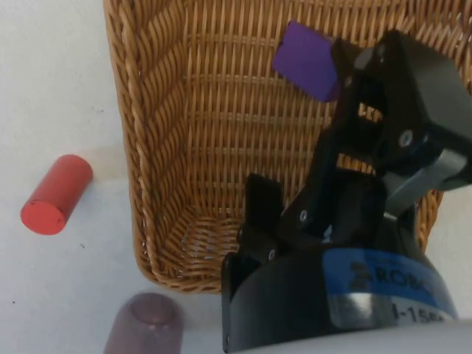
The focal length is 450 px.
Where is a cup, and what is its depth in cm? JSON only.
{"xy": [143, 323], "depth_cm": 39.9}
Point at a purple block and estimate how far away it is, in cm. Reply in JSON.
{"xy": [304, 60], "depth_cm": 25.4}
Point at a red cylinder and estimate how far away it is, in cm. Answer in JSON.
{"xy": [56, 195], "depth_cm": 30.2}
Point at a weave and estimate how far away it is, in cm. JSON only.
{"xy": [221, 133], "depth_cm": 30.7}
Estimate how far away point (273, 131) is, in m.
0.304
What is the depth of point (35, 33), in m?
0.289
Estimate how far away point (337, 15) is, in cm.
26.3
